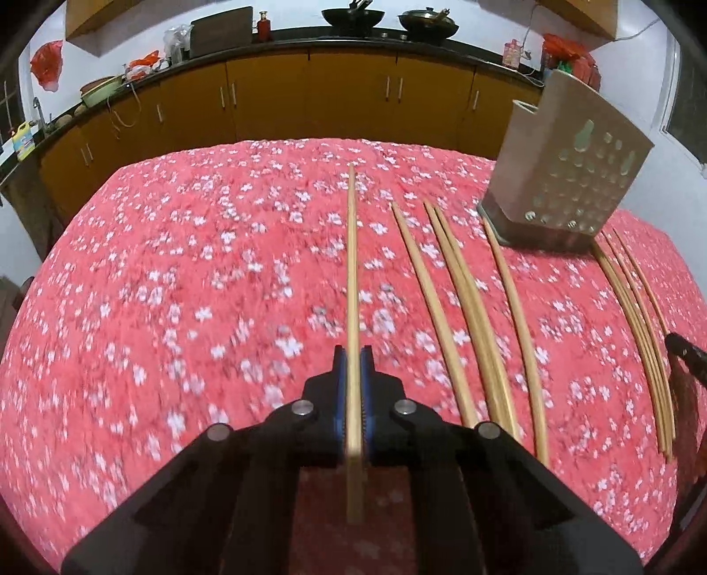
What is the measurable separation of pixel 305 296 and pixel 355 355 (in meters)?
0.053

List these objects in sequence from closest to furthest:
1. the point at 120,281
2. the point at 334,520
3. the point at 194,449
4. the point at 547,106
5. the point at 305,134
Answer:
the point at 194,449
the point at 334,520
the point at 547,106
the point at 120,281
the point at 305,134

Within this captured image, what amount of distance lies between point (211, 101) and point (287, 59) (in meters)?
0.407

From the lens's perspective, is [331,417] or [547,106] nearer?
[331,417]

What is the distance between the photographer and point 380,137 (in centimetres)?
118.2

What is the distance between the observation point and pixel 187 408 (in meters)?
0.106

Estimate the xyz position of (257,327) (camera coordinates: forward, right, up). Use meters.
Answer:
(0.137, -0.051, -0.021)

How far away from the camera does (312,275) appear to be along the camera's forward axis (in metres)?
0.162

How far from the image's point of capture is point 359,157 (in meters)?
0.260

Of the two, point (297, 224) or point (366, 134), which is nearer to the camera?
point (297, 224)

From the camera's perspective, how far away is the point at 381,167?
0.250m

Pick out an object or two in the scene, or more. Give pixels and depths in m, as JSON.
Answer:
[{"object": "wooden chopstick", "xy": [352, 266], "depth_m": 0.158}, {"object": "red floral tablecloth", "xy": [177, 288], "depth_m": 0.150}, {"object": "beige perforated utensil holder", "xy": [570, 168], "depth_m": 0.130}]

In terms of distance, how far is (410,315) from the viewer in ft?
0.486

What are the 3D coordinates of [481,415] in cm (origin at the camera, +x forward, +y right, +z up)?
(11.3, 6.4, -6.3)

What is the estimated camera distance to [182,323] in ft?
0.443

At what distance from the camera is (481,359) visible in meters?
0.130

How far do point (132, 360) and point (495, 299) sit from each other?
0.228 m

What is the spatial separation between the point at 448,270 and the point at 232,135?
1352 millimetres
